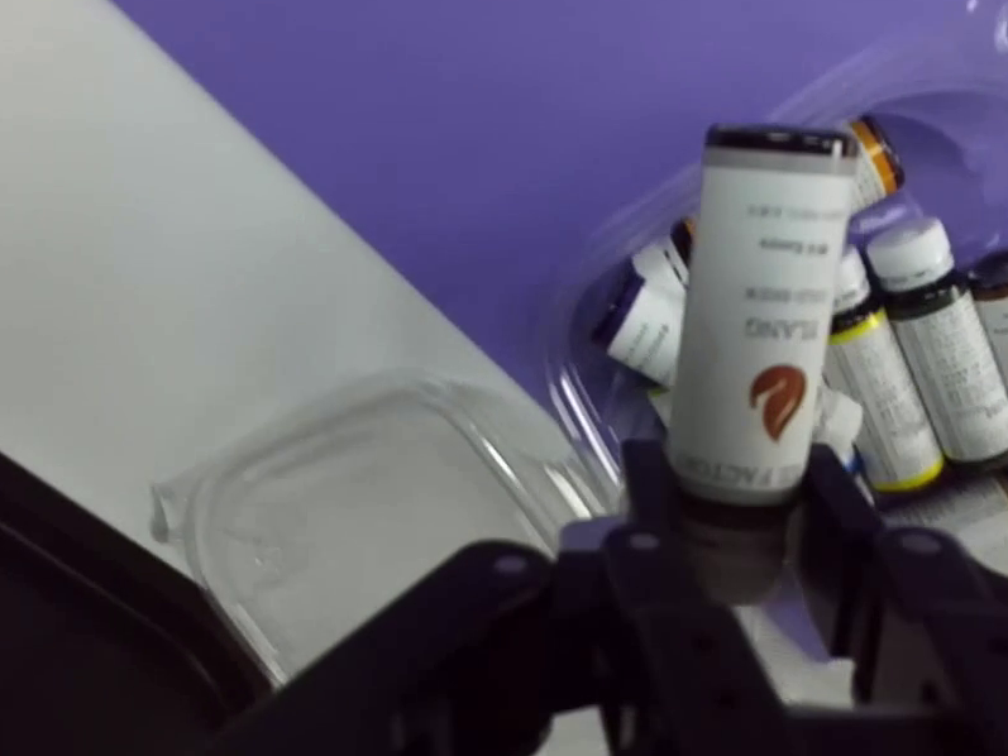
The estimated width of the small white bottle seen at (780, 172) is 2.3 cm.
